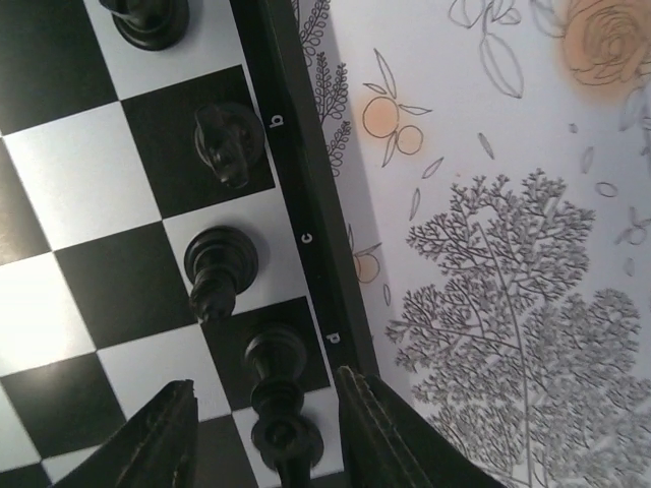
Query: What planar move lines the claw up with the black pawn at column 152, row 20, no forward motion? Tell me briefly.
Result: Shift it 2.8cm to the left and 7.6cm up.
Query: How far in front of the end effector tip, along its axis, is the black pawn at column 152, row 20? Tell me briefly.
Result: 3.4cm ahead.
